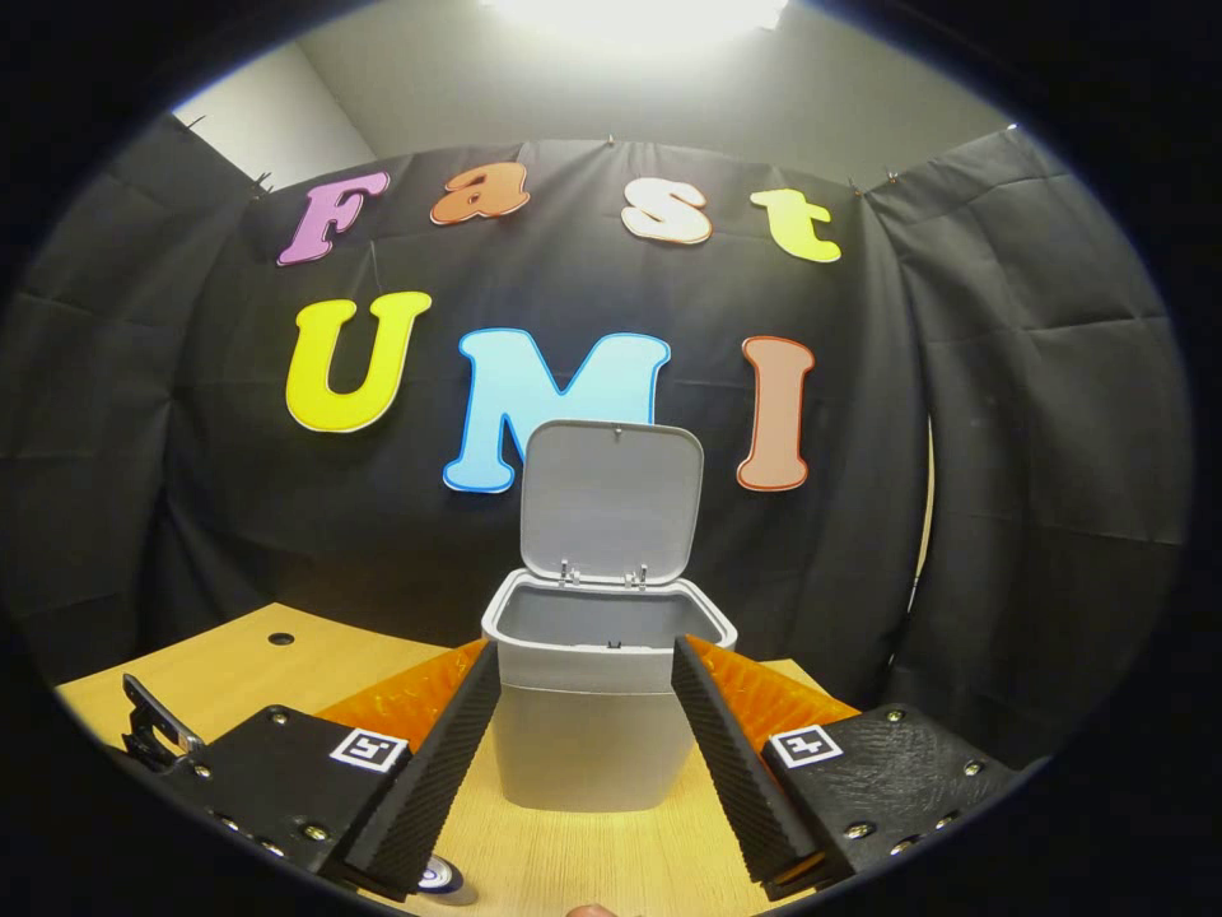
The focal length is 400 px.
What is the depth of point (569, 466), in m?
0.42
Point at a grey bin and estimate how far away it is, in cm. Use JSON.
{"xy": [588, 613], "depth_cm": 44.1}
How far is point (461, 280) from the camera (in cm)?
64.5
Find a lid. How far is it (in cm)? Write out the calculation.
Position in the image: (611, 473)
Edge pixels: (523, 496), (696, 508)
Size in the image = √((696 - 523)² + (508 - 496)²) = 173 px
Physical size ≈ 18.9 cm
Distance = focal length × physical size / size in the image = 400 × 18.9 / 173 = 43.7 cm
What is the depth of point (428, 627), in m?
0.67
